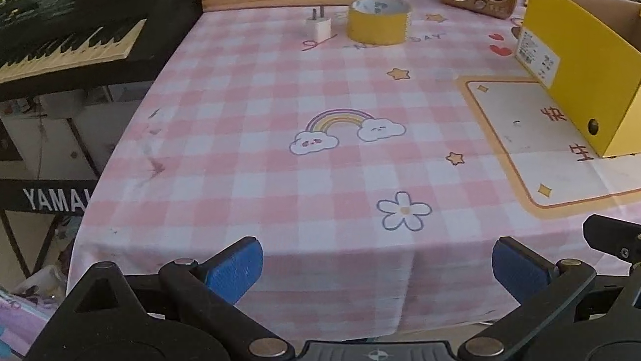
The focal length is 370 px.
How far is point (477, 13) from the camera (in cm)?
59.1
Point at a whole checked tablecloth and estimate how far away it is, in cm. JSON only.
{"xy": [290, 100], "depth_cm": 36.1}
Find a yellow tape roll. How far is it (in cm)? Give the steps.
Pixel: (378, 20)
Endpoints: (346, 21), (409, 21)
Size in the image = 409 - 346 = 63 px
Physical size ≈ 8.1 cm
Depth = focal length * physical size / size in the image = 370 * 8.1 / 63 = 47.6 cm
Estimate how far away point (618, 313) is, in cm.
6.2
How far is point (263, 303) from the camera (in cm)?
27.5
